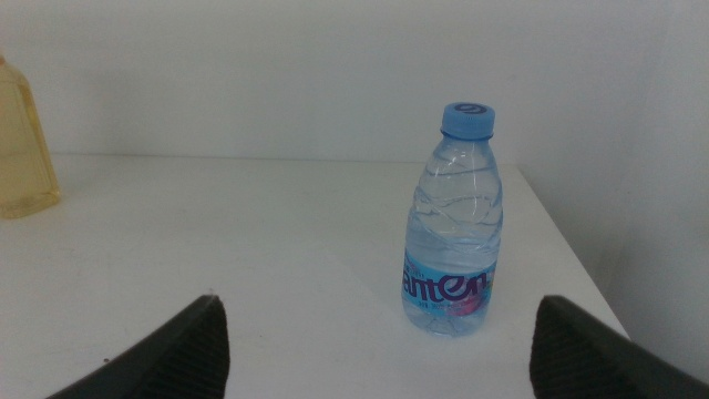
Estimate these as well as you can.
Input: Which is the shorter object by length in real life, the blue cap at (x=469, y=118) or the bottle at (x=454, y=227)? Format: JSON
Output: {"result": "blue cap"}
Input: Relative to the blue cap at (x=469, y=118), how far left/right, up/down and forward/back is the bottle at (x=454, y=227), using the camera's directions? Answer in cm. Use signs: + is right and down and forward. Format: JSON
Output: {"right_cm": -0.3, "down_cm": 6.8, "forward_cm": 2.6}
